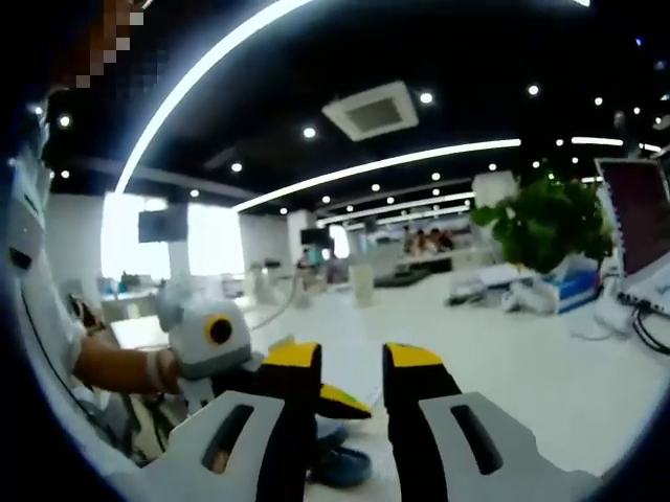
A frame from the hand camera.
From the camera, how far is pixel x=489, y=182, in metres? Just the number. -> 4.82
Report the point-to-point distance between pixel x=335, y=165 and pixel x=503, y=187. Give it in metres. Just the number. -> 4.27
So how far away from us is pixel x=208, y=382 in this picture, in metres? Just the number. -> 0.14
